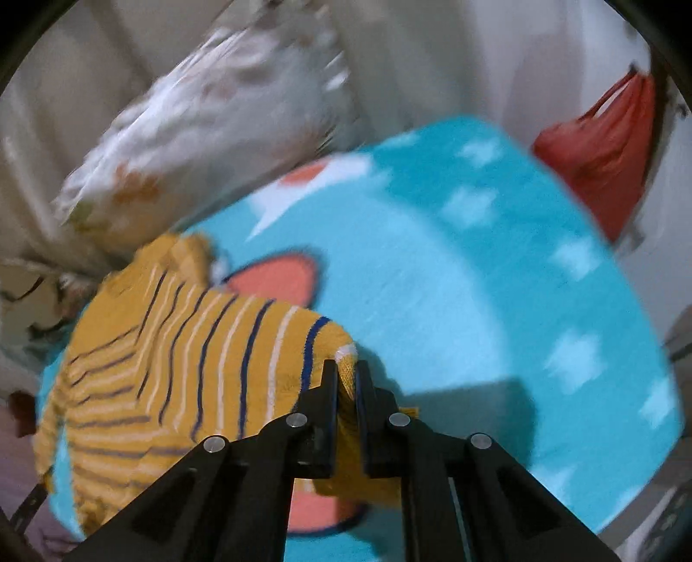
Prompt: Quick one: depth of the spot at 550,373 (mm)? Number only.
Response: 136

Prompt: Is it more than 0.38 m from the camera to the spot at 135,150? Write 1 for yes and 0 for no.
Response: 0

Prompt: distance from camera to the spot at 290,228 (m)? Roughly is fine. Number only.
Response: 0.25

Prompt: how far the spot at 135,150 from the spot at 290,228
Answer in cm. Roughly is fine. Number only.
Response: 23

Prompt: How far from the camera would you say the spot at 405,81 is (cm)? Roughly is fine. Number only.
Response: 24

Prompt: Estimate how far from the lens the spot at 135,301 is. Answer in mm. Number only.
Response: 283

